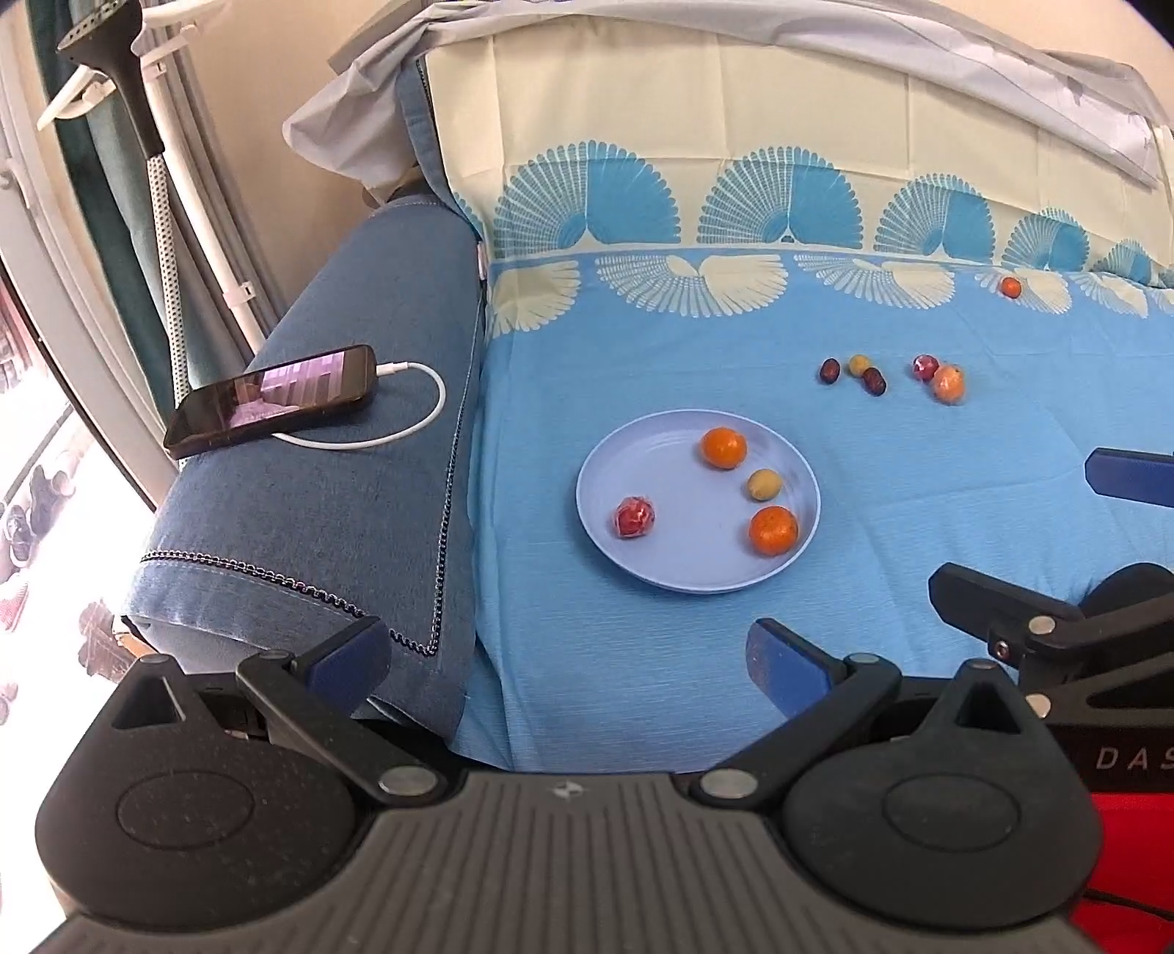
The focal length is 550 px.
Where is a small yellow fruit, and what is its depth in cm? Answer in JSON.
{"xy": [764, 485], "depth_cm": 43.6}
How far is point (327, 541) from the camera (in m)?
0.29
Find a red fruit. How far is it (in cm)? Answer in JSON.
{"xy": [633, 516], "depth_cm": 42.0}
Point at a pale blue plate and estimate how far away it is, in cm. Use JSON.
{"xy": [676, 566], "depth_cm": 40.9}
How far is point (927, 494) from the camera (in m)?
0.42
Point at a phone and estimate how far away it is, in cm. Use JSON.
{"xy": [272, 397], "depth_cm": 33.8}
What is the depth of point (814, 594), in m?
0.38
